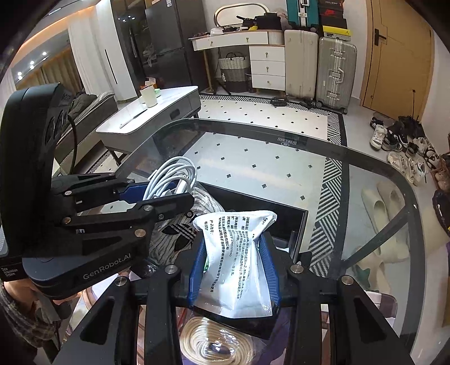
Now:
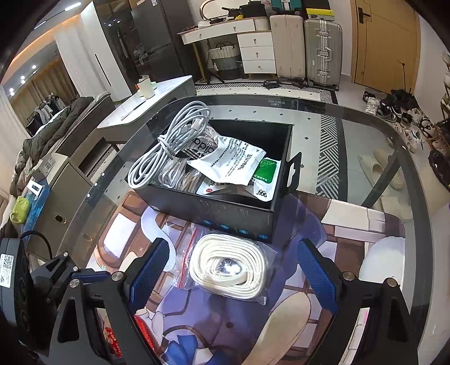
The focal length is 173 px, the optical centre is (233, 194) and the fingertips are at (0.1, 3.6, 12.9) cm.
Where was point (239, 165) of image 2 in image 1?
[247, 271]
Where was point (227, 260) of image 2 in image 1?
[216, 344]
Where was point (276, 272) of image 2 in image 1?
[263, 354]
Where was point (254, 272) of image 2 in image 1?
[242, 359]
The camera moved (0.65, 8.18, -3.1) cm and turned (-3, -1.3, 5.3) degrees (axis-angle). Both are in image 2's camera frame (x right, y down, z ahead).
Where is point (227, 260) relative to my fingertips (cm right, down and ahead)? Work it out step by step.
Match in image 1: (216, 344)
Lens distortion: too large to triangulate
Estimated depth ≈ 16.7 cm
Right of the camera ≈ -0.6 cm
Down from the camera ≈ 6.7 cm
From the fingertips = (right, down, depth) - fingertips = (-0.6, 6.7, 16.7) - (0.1, 3.6, 12.9) = (-0.7, 3.1, 3.8) cm
If I closed now, would that point be between the fingertips? no
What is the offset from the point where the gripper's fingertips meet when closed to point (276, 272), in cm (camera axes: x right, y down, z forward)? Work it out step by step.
Match in image 1: (263, 354)
Lens distortion: too large to triangulate
Estimated depth ≈ 16.3 cm
Right of the camera ≈ 4.4 cm
Down from the camera ≈ 8.1 cm
From the fingertips = (right, down, depth) - fingertips = (4.4, 8.1, 16.3) - (0.1, 3.6, 12.9) = (4.3, 4.5, 3.4) cm
If I closed now, would that point be between the fingertips? no
